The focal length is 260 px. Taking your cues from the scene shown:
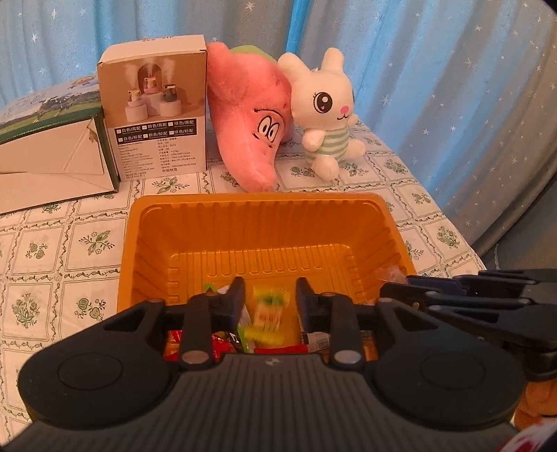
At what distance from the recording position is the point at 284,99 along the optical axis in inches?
13.51

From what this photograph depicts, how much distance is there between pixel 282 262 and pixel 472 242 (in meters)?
1.20

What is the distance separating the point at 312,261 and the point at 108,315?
238 millimetres

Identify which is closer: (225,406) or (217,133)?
(225,406)

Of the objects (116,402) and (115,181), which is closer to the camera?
(116,402)

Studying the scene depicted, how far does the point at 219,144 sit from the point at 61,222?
0.26 meters

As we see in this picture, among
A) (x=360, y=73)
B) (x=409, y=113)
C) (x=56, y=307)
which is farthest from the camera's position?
(x=409, y=113)

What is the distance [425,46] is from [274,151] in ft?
1.72

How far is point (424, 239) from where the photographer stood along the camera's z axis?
352 millimetres

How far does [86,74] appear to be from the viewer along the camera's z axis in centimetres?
44.8

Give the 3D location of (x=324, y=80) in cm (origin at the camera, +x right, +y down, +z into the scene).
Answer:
(7.3, -19.3, 31.9)

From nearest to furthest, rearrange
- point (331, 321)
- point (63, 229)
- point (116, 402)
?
point (116, 402) < point (331, 321) < point (63, 229)

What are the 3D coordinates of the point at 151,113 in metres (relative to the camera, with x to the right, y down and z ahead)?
(-0.150, -0.132, 0.280)

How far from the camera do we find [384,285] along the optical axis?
180 millimetres

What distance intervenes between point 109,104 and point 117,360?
1.011 feet

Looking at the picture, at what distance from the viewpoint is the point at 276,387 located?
0.05 m

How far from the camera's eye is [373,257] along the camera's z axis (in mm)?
280

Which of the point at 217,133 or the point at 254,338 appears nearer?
the point at 254,338

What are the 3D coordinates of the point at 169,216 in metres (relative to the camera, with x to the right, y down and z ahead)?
(-0.102, -0.003, 0.244)

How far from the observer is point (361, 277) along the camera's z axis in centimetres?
29.3

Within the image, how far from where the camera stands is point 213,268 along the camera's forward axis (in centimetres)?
27.4

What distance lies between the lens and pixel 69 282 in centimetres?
22.8

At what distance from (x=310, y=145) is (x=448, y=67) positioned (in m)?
0.55
